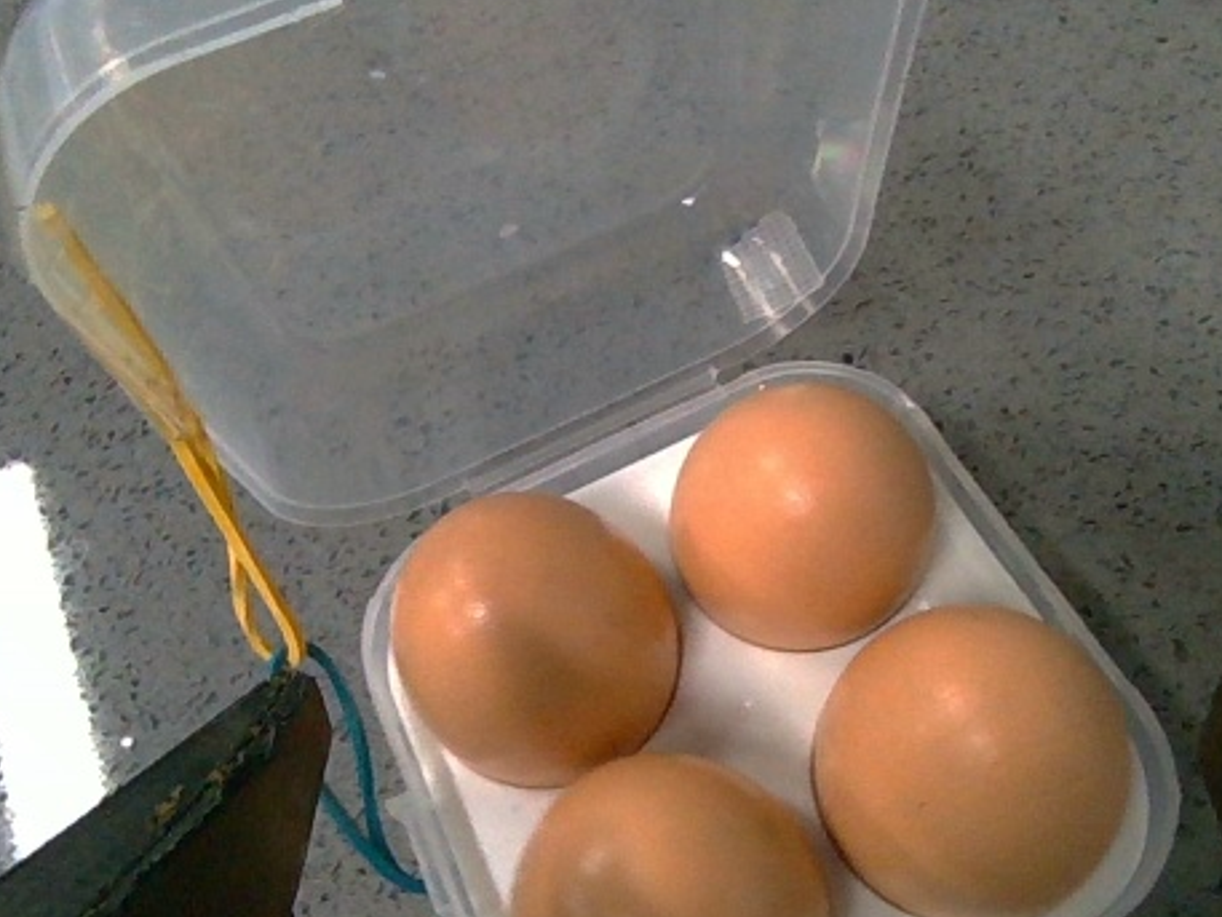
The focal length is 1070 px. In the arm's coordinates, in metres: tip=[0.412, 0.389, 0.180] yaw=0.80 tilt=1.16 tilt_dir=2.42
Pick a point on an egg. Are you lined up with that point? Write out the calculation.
Egg: pixel (971, 763)
Going straight down, the gripper lands at: (748, 823)
Offset right in the picture ≈ 0.028 m
Offset up in the picture ≈ 0.006 m
Picture right, in the arm's axes = (cos(yaw), sin(yaw)) = (cos(0.80), sin(0.80)) = (0.697, 0.717)
Picture up, in the arm's axes = (-sin(yaw), cos(yaw)) = (-0.717, 0.697)
Move = offset right × picture right + offset up × picture up = 0.028 × (0.697, 0.717) + 0.006 × (-0.717, 0.697) = (0.015, 0.024) m
Target = tip + move = (0.412, 0.389) + (0.015, 0.024) = (0.427, 0.413) m
Length of the move = √(0.015² + 0.024²) = 0.028 m
Lined up (within 0.02 m)? 0.028 ≥ 0.02, so no
